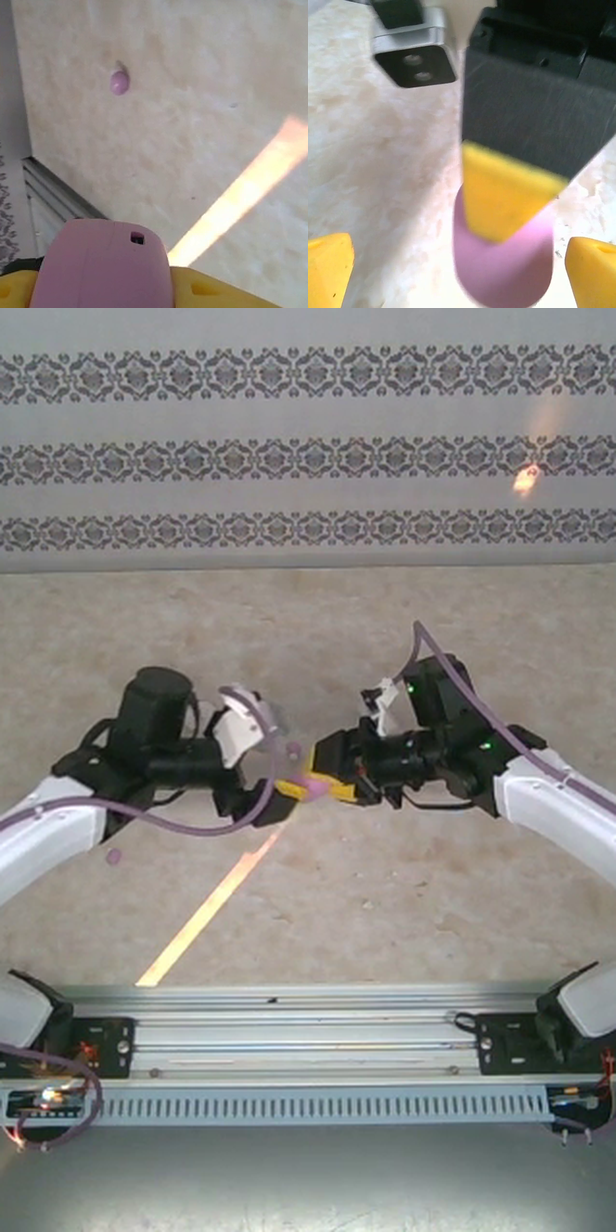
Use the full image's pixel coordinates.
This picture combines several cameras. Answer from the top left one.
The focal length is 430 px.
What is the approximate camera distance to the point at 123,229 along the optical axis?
9.1cm

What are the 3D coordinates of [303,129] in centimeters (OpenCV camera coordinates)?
(8.3, -1.4, 25.1)

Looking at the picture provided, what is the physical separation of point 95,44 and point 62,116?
0.487ft

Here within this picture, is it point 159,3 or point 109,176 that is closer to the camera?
point 159,3

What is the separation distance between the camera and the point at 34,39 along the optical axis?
553 mm

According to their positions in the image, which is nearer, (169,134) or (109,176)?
(169,134)

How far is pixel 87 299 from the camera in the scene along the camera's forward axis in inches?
2.85

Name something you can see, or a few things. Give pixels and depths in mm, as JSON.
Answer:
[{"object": "charging case", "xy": [96, 300], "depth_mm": 73}, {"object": "wireless bluetooth earbuds", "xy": [120, 80], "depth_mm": 382}]

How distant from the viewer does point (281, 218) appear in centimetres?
28.2

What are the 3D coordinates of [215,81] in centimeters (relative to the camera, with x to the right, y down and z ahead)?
(4.1, -5.0, 29.7)

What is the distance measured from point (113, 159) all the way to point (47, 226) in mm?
322

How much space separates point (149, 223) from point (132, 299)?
351mm

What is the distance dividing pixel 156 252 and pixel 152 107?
287mm

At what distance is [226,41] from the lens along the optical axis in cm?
27.9

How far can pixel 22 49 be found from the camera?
0.604 metres

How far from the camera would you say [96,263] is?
78mm

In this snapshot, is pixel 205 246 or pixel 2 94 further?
pixel 2 94

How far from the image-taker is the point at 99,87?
43.7 centimetres
